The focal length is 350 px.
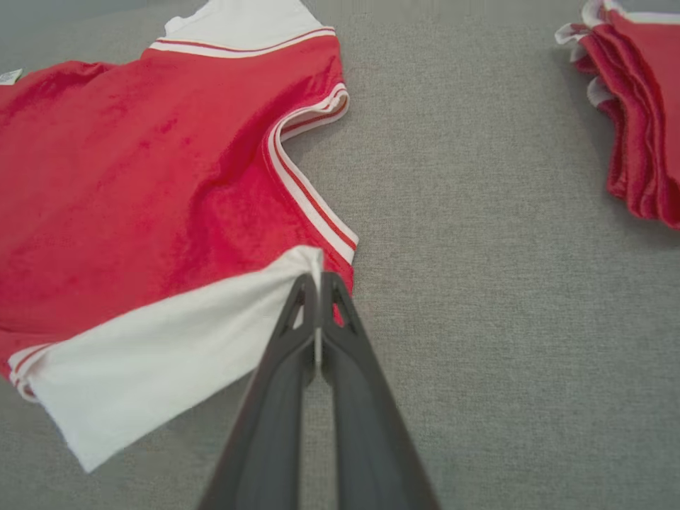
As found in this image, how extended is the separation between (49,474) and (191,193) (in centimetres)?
20.1

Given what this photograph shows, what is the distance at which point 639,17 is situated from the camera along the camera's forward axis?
22.8 cm

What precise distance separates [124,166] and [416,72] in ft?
0.754

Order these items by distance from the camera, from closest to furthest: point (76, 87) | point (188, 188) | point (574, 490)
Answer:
point (574, 490) < point (188, 188) < point (76, 87)

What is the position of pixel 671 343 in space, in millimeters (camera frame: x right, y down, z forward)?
(171, 46, 193)

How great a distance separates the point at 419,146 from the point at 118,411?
0.224 m

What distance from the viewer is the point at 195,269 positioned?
218mm

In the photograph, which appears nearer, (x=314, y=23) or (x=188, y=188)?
(x=188, y=188)

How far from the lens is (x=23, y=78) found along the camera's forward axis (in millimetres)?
290

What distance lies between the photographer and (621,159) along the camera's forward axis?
220 millimetres

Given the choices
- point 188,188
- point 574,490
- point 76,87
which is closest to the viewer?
point 574,490

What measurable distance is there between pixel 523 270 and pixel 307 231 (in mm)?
126

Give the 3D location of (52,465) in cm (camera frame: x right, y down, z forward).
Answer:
(-18.0, 13.3, 19.8)

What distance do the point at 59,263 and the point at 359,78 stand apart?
0.844ft

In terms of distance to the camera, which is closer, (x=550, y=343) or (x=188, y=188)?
(x=550, y=343)

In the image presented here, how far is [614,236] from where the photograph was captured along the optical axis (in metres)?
0.213

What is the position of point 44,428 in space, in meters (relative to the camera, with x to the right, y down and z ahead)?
(-0.188, 0.112, 0.201)

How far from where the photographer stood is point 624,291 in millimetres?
203

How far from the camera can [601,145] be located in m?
0.236

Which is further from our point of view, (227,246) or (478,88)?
(478,88)

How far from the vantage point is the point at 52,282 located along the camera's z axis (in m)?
0.223

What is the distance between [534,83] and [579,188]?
0.291 ft

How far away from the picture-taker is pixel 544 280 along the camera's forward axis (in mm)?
207
